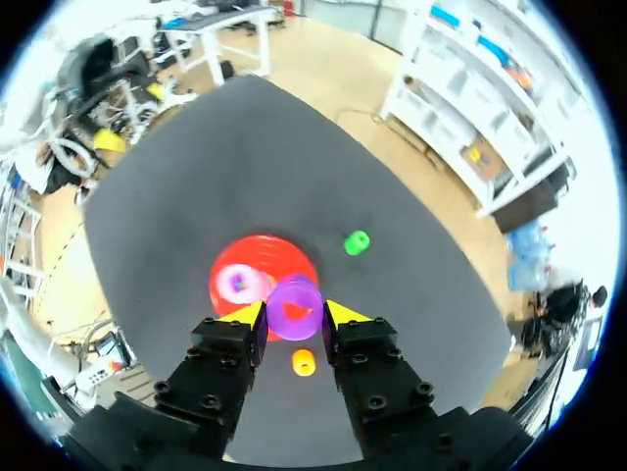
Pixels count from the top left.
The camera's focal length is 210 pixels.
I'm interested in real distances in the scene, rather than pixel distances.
The distance of point column 167, row 338 from point column 137, row 214 is about 26.9 cm.
The segment joining point column 204, row 142 and point column 163, row 111 has a length of 180.2 cm.
The depth of point column 209, row 268 is 33.0 cm.
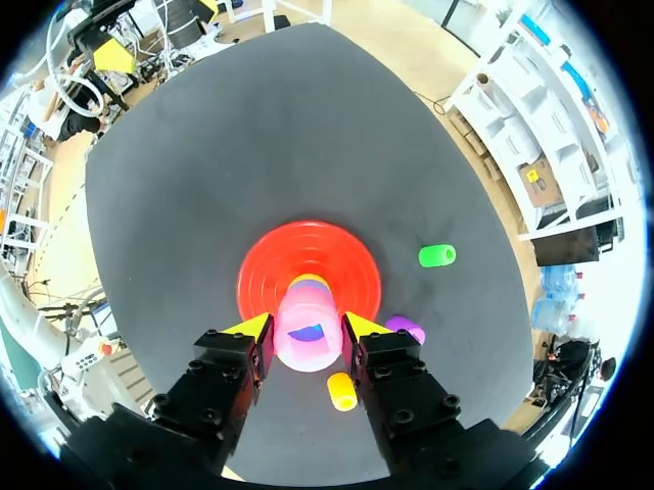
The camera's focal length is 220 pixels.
The distance of point column 459, row 307 from point column 422, row 155 is about 23.8 cm.
The segment joining point column 433, row 231 and point column 293, row 414 has a length of 33.0 cm.
The depth of point column 422, row 155 is 28.5 cm.
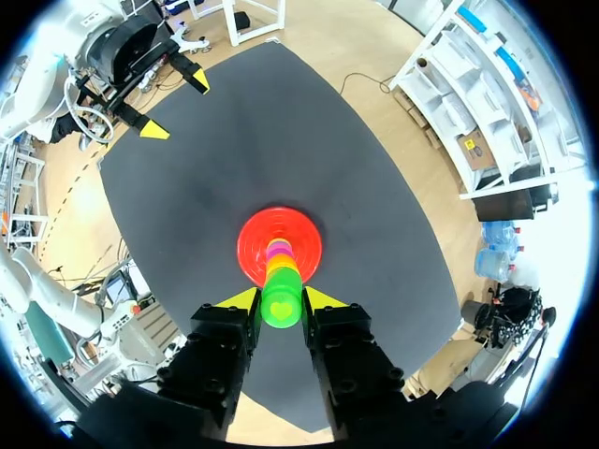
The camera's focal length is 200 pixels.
The distance of point column 153, row 178 from point column 153, row 267 is about 21.8 cm.
The segment joining point column 412, row 266 and point column 439, row 201 has a length of 114.1 cm.
The depth of point column 439, row 201 is 117.1 cm.
